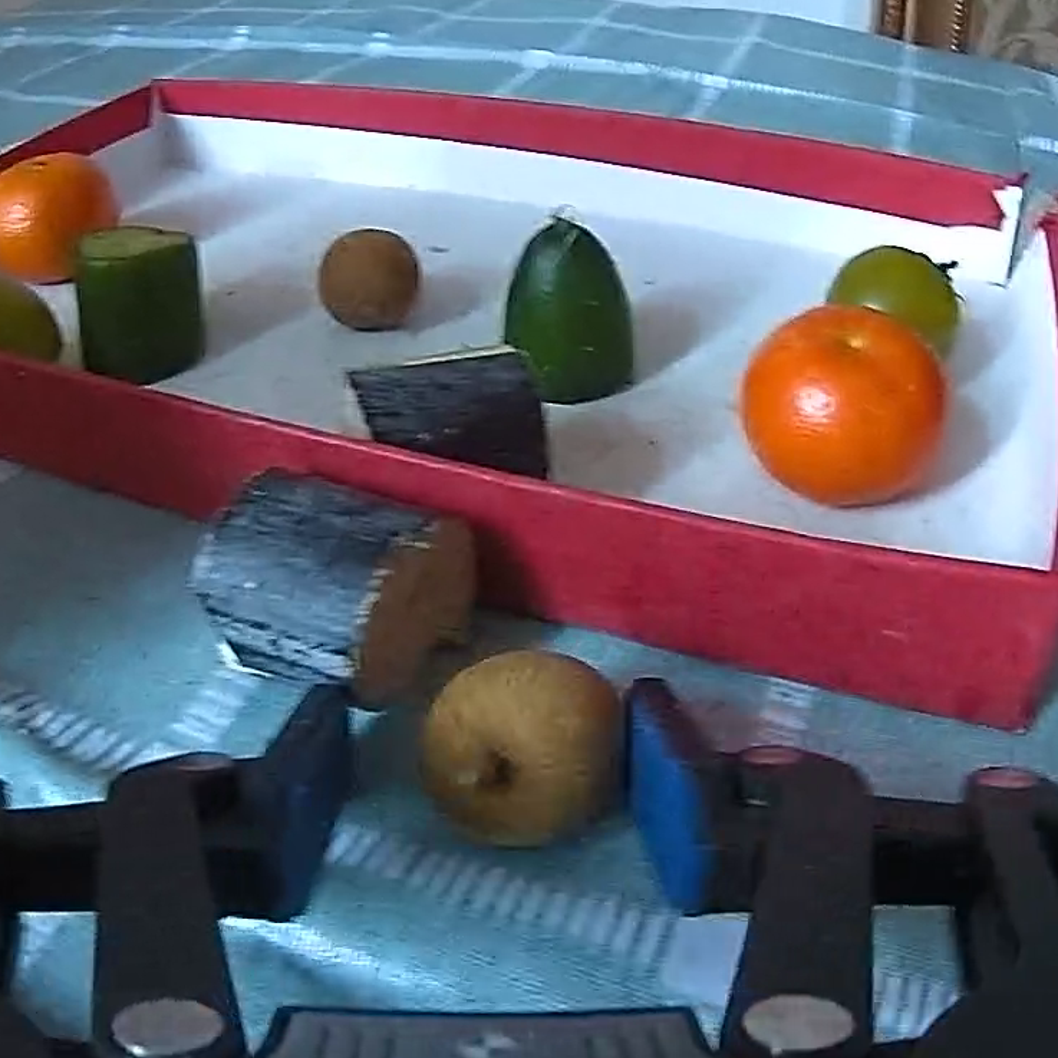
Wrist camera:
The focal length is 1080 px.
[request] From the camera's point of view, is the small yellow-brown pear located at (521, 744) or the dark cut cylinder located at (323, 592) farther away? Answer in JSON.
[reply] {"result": "dark cut cylinder"}
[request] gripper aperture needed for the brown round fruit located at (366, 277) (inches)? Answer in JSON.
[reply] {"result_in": 1.1}
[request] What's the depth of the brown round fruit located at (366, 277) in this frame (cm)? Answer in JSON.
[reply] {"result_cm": 26.7}
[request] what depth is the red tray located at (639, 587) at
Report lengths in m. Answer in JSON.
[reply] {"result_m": 0.173}
